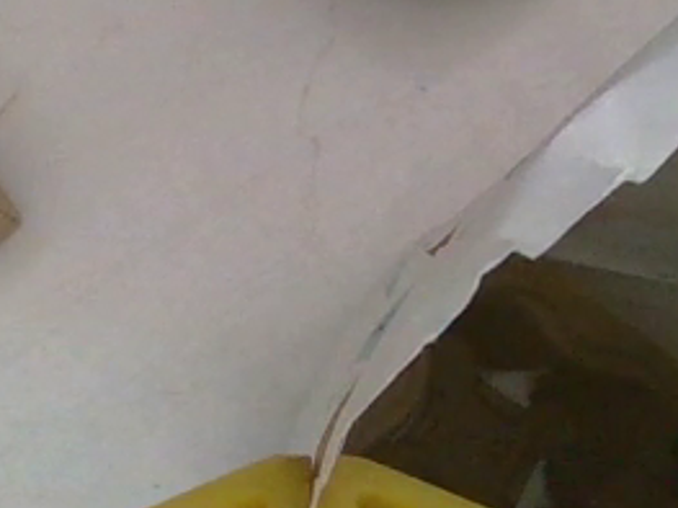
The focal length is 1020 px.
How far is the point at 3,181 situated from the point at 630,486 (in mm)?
229

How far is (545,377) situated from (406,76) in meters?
0.114

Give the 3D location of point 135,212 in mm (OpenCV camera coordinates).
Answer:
(-71, -15, 351)

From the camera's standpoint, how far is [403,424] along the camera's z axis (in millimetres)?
338

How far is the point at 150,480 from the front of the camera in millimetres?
341

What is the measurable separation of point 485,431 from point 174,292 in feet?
0.372

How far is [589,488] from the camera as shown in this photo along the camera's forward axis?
13.18 inches

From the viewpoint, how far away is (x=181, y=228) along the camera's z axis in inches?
13.82

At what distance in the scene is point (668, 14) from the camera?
371mm

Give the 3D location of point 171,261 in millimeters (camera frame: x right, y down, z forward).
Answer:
(-58, 2, 349)

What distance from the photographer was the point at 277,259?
352 mm

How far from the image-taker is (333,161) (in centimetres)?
35.7

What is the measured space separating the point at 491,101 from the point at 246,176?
92 millimetres

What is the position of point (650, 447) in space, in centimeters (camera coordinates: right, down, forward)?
(9.6, 5.9, 32.8)

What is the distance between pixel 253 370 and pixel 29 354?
7.6 centimetres

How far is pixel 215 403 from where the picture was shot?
1.133ft

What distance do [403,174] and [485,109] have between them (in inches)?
1.51

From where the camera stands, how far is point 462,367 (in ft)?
1.117
